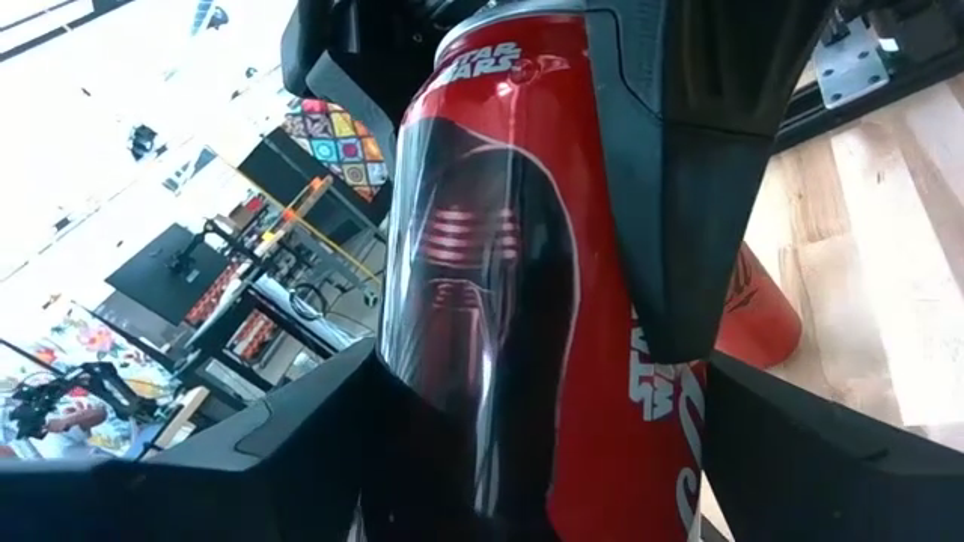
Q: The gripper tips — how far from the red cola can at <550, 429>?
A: 0.037 meters
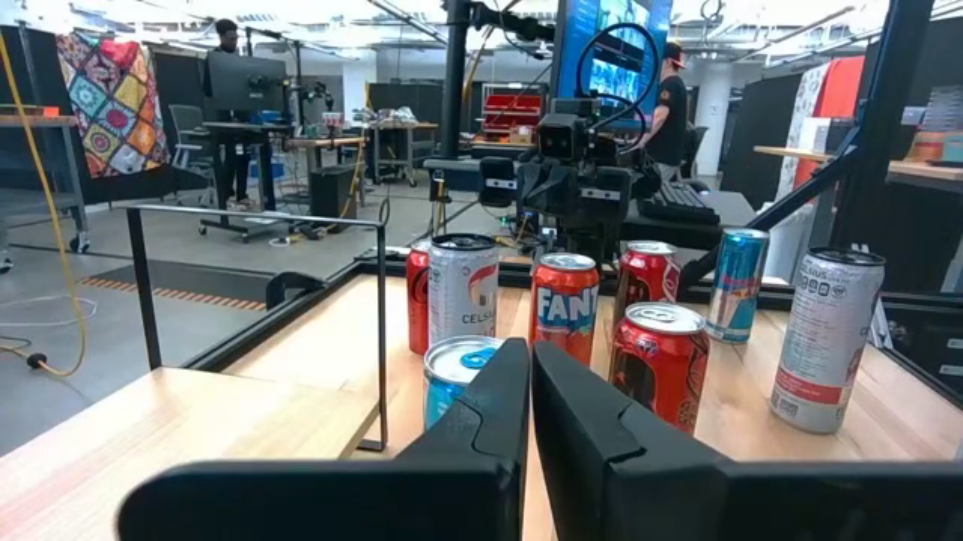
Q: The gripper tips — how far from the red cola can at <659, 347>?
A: 0.238 meters
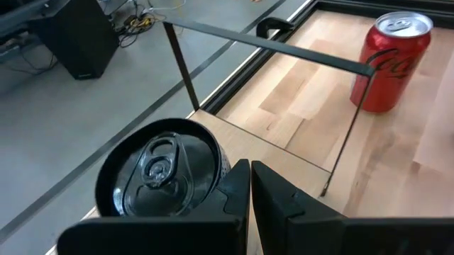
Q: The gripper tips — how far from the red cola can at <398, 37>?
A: 0.255 meters
